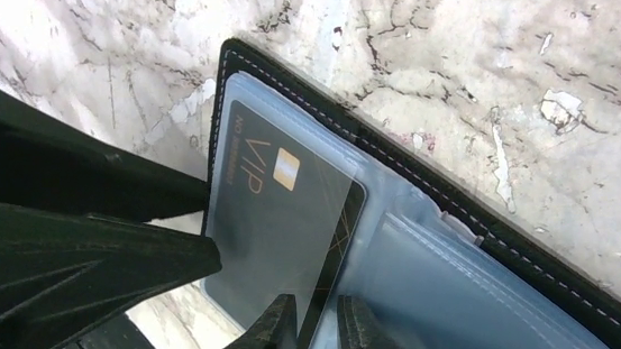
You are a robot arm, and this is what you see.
<question>What's the horizontal offset of the black card located at (286, 202) from the tool tip in this view? Roughly is fine. Reply in plain English.</question>
<answer>The lateral offset of the black card located at (286, 202) from the gripper fingertips is 0.01 m to the left.</answer>
<question>Going 0.01 m along the direction the fingers point: short of the black card located at (286, 202) still? True or false?</question>
<answer>true</answer>
<question>What's the z-distance of the wallet located at (339, 219) from the camera? Roughly is fine. Reply in plain English.</question>
<answer>The camera depth at the wallet located at (339, 219) is 0.14 m.</answer>
